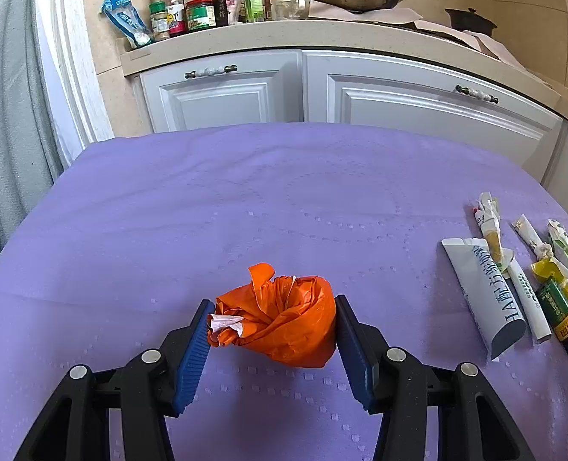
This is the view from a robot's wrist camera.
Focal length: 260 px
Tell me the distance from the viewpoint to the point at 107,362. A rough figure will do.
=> 12 cm
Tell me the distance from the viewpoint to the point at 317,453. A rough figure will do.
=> 9 cm
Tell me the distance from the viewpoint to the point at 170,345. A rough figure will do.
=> 8 cm
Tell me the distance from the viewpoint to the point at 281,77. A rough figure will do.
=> 49 cm
